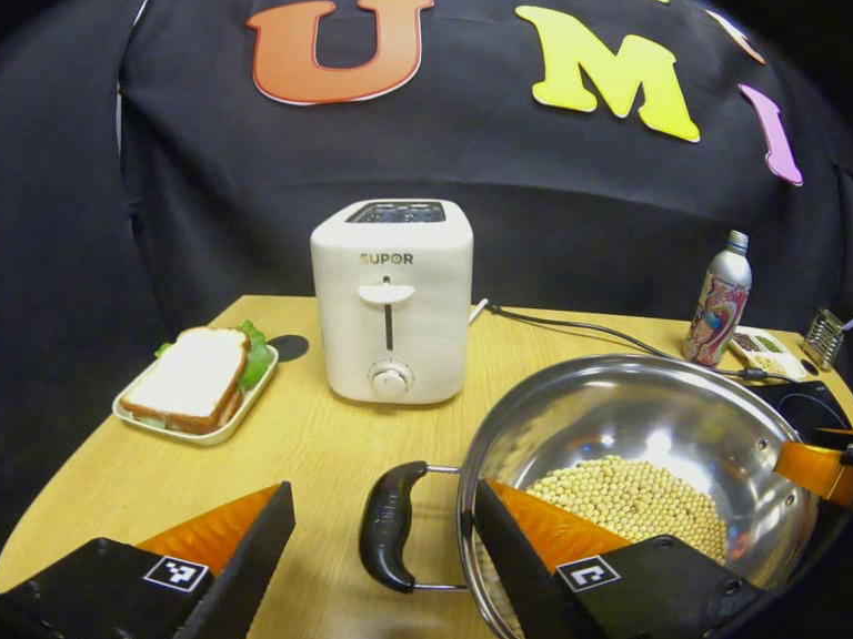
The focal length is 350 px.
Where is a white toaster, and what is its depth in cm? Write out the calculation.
Location: (393, 297)
Opposite edges: (318, 301), (470, 301)
Apparent size = 470 − 318 = 152 px
True size ≈ 10.2 cm
Distance = focal length × true size / apparent size = 350 × 10.2 / 152 = 23.5 cm
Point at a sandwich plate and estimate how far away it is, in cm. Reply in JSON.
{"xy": [190, 386], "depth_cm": 24.1}
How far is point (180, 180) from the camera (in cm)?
42.9
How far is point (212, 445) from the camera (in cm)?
23.2
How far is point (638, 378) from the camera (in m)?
0.203
